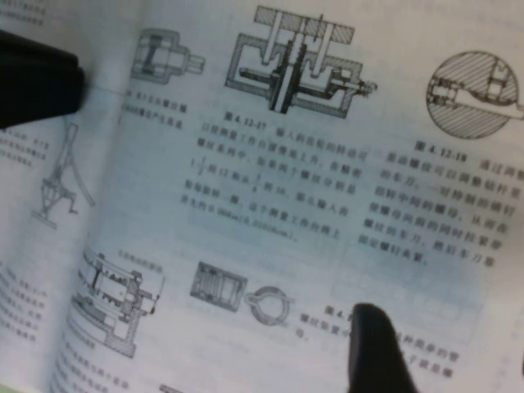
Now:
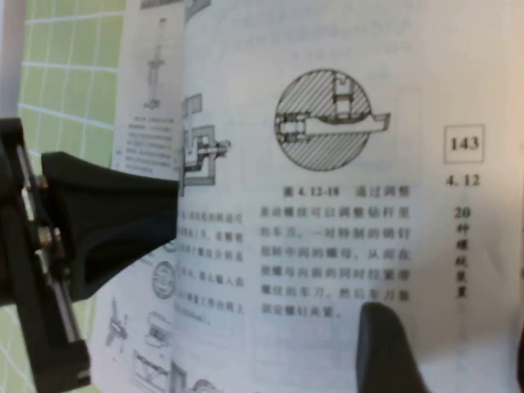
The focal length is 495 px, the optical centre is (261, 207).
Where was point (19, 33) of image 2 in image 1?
out of view
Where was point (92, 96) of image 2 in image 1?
out of view
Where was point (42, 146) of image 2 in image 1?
out of view
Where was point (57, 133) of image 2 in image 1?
out of view
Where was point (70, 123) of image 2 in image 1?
out of view
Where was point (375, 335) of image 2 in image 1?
on the gripper
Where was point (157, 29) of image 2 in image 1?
out of view
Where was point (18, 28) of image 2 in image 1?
out of view
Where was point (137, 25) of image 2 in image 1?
out of view
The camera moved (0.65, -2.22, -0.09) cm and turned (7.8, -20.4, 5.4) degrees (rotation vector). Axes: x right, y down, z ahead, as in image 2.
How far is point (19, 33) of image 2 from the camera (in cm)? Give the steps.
Match in image 1: out of view, so can't triangulate
Depth by eye ~ 54.9 cm
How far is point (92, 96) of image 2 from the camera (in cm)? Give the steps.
Match in image 1: out of view, so can't triangulate
Depth by eye ~ 36.4 cm
